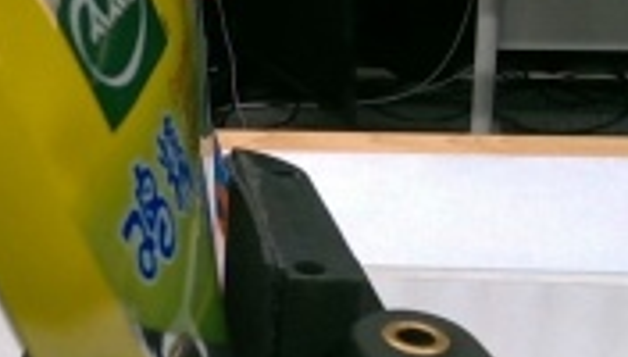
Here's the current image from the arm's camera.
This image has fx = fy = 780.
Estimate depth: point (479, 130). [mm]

1715 millimeters

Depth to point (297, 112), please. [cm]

195.2 centimeters

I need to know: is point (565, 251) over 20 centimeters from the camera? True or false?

true

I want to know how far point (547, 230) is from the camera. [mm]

374 millimeters

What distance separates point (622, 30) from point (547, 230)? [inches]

54.6 inches

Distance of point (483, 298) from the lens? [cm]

20.2 centimeters

